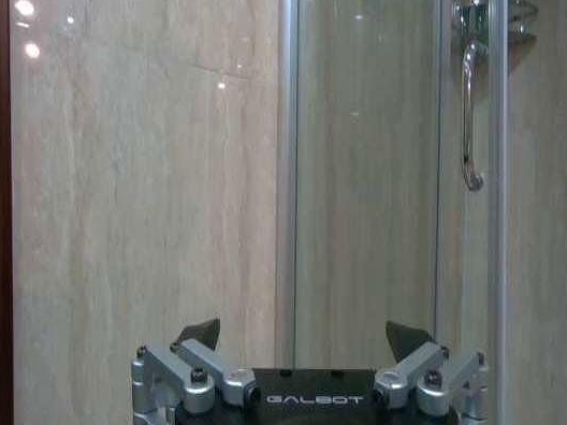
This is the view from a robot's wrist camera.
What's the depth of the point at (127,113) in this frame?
65.0 centimeters.
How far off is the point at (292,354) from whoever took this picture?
80.4 centimeters.
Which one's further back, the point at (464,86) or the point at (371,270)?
The point at (371,270).
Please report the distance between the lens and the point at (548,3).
112.8 centimeters.
